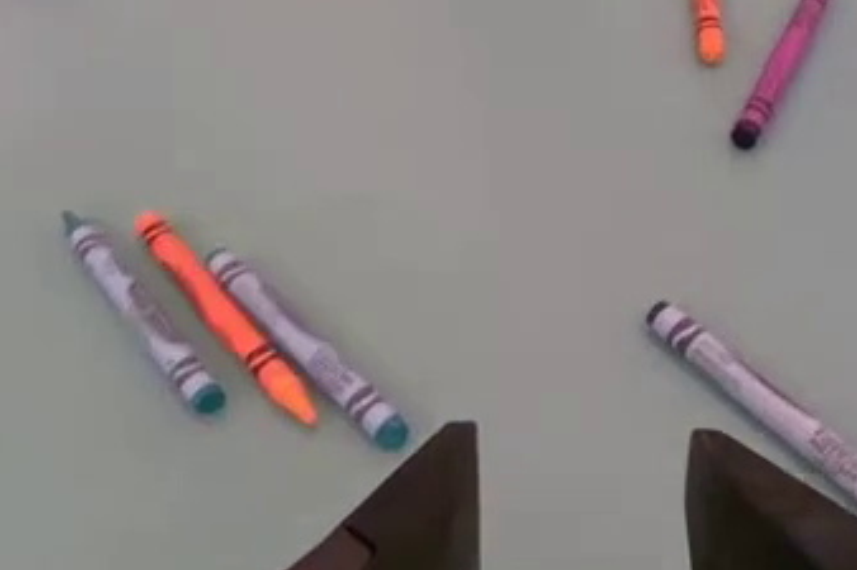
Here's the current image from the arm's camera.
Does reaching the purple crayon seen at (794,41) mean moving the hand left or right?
Right.
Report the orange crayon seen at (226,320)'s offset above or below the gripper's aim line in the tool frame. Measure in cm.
Down: 2.1 cm.
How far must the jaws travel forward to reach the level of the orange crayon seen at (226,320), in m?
0.113 m.
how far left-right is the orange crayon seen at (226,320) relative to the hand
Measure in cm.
Left: 8.8 cm.
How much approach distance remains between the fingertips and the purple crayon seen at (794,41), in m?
0.188 m.
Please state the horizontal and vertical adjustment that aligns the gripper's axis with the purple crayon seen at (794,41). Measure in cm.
Right: 8.2 cm, up: 4.9 cm.
